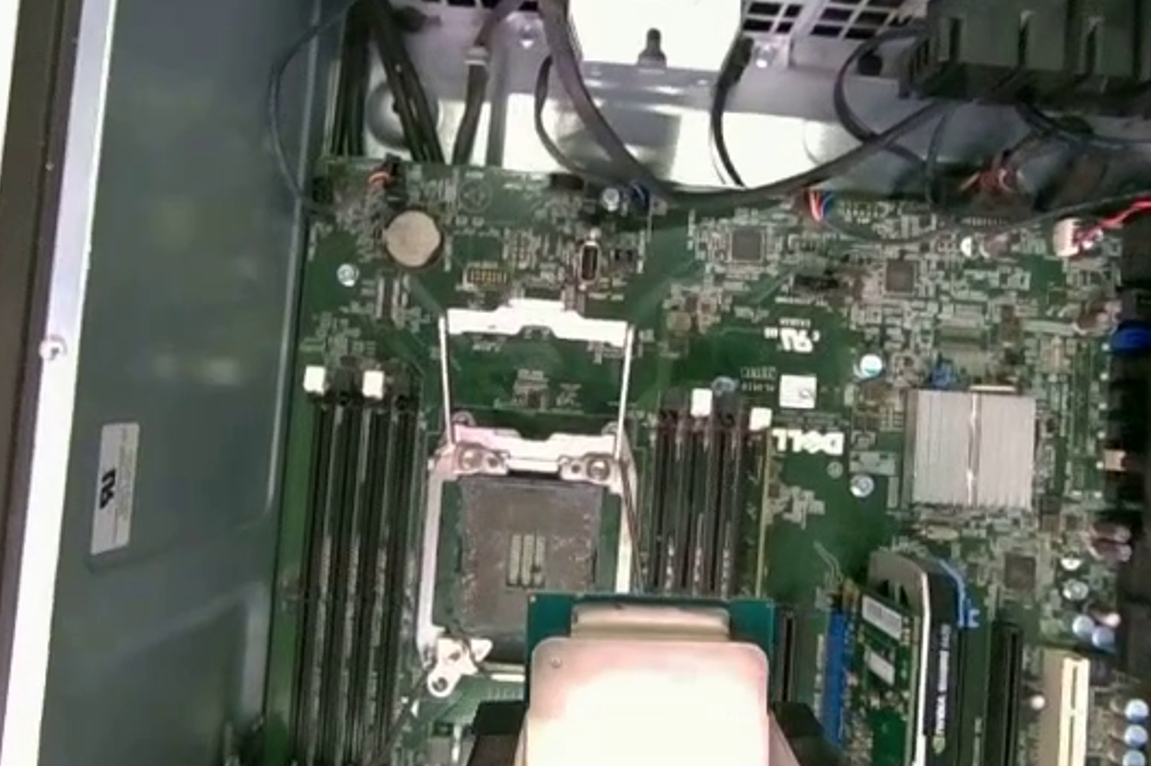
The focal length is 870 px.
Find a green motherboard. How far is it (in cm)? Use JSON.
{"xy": [748, 404], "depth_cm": 30.6}
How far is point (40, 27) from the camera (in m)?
0.166
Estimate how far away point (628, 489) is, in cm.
30.8
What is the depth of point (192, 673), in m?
0.258
